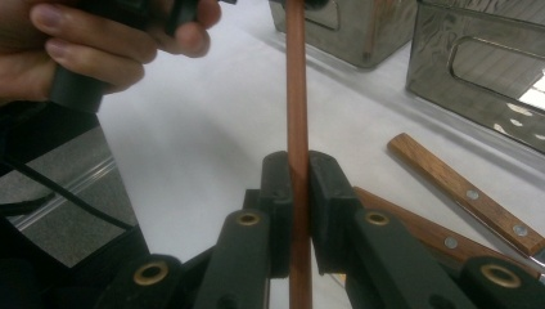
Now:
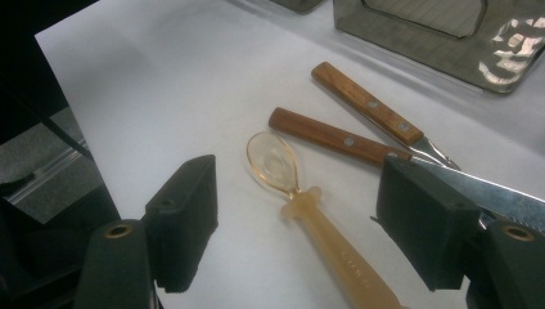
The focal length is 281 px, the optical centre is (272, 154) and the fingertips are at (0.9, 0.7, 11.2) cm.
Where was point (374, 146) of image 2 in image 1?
[486, 253]
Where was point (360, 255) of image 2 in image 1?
out of view
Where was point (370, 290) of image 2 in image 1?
out of view
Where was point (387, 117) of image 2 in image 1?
[495, 215]
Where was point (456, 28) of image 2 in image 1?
out of view
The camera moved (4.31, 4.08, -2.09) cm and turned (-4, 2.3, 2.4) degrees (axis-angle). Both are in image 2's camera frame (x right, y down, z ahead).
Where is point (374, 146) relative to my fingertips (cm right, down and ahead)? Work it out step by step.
Same point in image 1: (486, 253)
Lens distortion: small
Without the rotation = (486, 253) rotated by (4, -2.3, -2.4) degrees = (468, 221)
Disparity in x = 468 - 374 = 94 px
Pixels from centre = 468 - 272 = 196 px
Depth = (focal length × move right - pixels from centre × move ahead) / disparity = (281 × 4.31 - 196 × (-2.09)) / 94 = (1211.11 - (-409.64)) / 94 = 1620.75 / 94 = 17.2 cm
Right of the camera = (x - centre x) × depth / focal length = (374 - 272) × 17.2 / 281 = 6.2 cm
Down from the camera = (y - centre y) × depth / focal length = (146 - 154) × 17.2 / 281 = -0.5 cm
From the fingertips = (right, down, depth) - fingertips = (6.2, -0.5, 17.2) - (0.9, 0.7, 11.2) = (5.3, -1.2, 6.0) cm
Between the fingers? no
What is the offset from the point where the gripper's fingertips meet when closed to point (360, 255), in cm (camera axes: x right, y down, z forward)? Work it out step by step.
Same point in image 1: out of view, so can't triangulate
Estimated depth ≈ 14.2 cm
Right of the camera = (x - centre x) × depth / focal length = (360 - 272) × 14.2 / 281 = 4.4 cm
Down from the camera = (y - centre y) × depth / focal length = (255 - 154) × 14.2 / 281 = 5.1 cm
From the fingertips = (right, down, depth) - fingertips = (4.4, 5.1, 14.2) - (0.9, 0.7, 11.2) = (3.5, 4.4, 3.0) cm
Between the fingers? no
